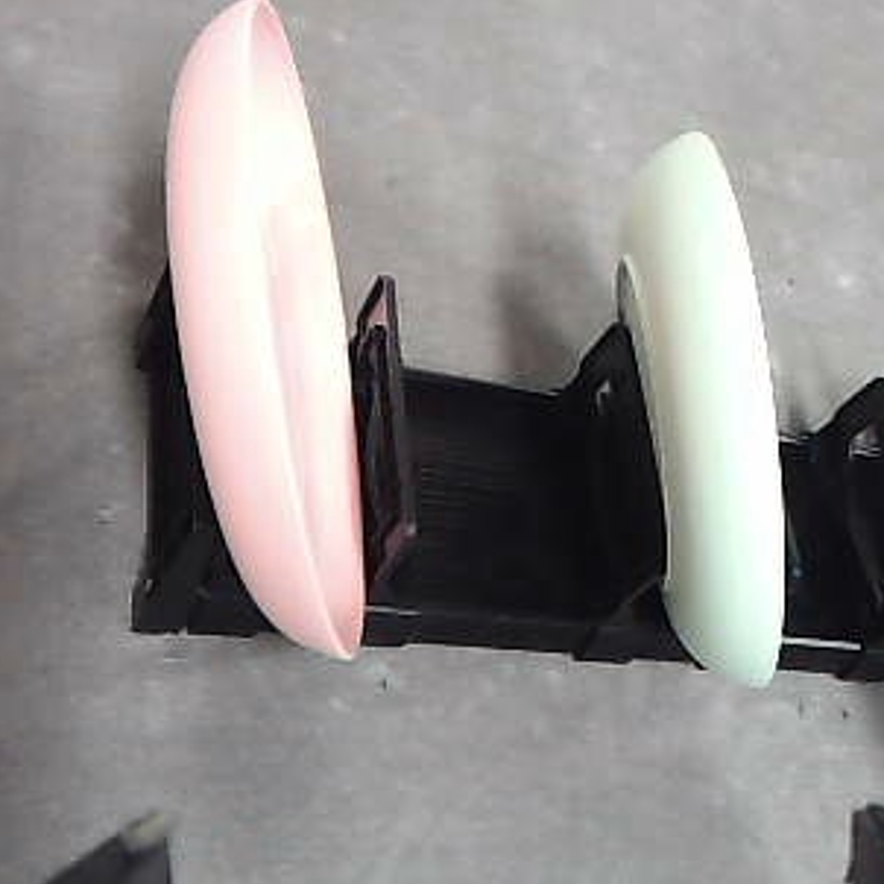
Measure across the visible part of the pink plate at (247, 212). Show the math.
True size ≈ 17.1 cm
Edge pixels: (226, 10), (296, 638)
Size in the image = sqrt((296 - 226)^2 + (638 - 10)^2) = 632 px
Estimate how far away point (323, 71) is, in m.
0.61
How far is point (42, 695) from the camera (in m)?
0.43
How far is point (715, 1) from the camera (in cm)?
77.6
